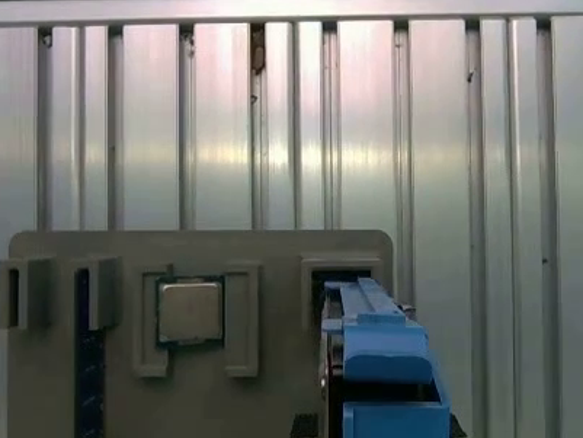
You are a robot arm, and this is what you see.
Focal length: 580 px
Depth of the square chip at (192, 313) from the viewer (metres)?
Roughly 0.305 metres

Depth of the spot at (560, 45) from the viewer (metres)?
Roughly 0.311 metres

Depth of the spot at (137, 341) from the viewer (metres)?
Roughly 0.304 metres

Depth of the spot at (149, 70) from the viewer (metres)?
Roughly 0.328 metres

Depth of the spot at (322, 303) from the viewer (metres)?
Roughly 0.298 metres

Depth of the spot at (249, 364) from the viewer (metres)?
Roughly 0.304 metres

